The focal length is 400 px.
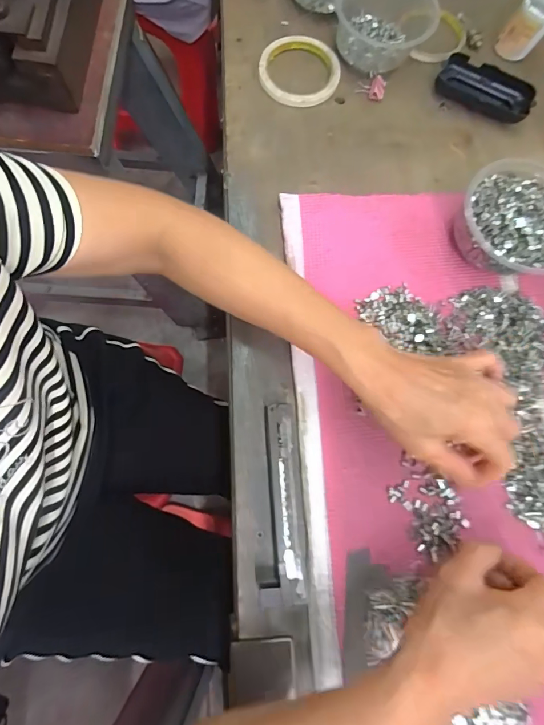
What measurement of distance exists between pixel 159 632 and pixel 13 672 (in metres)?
0.360

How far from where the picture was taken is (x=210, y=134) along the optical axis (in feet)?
3.514

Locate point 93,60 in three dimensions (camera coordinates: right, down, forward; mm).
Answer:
(-235, -400, 447)

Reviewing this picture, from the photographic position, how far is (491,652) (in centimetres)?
29.3

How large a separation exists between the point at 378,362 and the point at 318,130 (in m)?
0.296

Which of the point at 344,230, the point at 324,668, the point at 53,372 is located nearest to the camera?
the point at 53,372

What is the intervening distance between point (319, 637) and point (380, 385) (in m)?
0.213

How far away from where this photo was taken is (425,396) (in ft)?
1.006

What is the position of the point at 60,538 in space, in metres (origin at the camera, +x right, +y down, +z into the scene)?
(-0.228, 0.180, 0.448)

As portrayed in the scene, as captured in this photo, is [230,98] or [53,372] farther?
[230,98]

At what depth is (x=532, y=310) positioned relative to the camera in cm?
41.5

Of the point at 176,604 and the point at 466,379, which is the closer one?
the point at 466,379

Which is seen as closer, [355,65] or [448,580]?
[448,580]

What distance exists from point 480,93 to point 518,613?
1.674 feet

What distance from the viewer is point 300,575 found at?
13.92 inches

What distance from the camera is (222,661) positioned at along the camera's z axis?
504mm

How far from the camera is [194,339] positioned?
3.575 feet

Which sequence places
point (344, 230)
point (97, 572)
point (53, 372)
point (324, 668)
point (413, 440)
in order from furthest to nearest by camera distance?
1. point (97, 572)
2. point (344, 230)
3. point (324, 668)
4. point (413, 440)
5. point (53, 372)

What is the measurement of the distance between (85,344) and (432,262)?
0.444m

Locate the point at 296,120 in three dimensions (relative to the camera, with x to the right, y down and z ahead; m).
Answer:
(0.029, -0.288, 0.434)

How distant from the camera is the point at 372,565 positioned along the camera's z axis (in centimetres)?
38.3

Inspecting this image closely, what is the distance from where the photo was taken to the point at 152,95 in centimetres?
65.7

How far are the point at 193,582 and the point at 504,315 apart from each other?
0.464 metres
